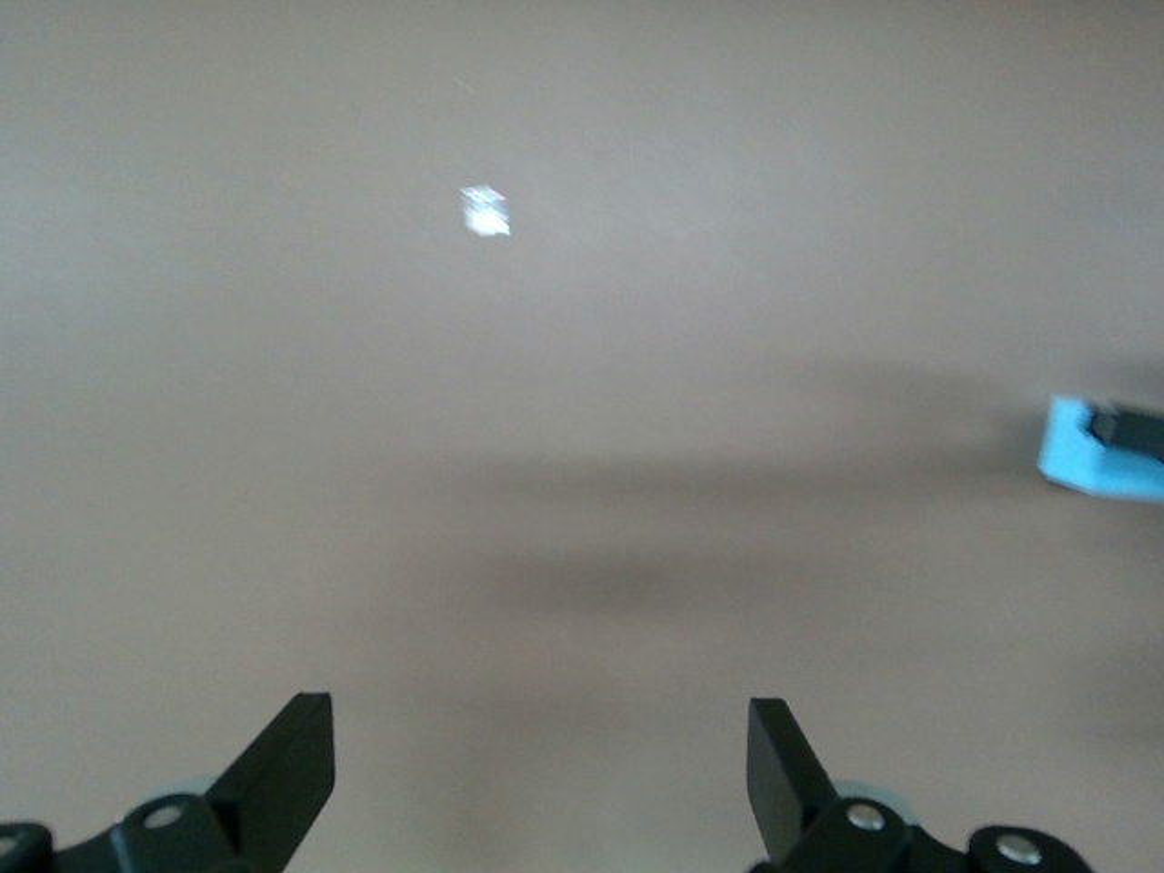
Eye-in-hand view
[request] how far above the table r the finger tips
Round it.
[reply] 0.41 m.
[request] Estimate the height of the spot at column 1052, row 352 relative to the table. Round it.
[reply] 0.00 m.
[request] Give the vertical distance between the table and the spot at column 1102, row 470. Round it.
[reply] 0.05 m.
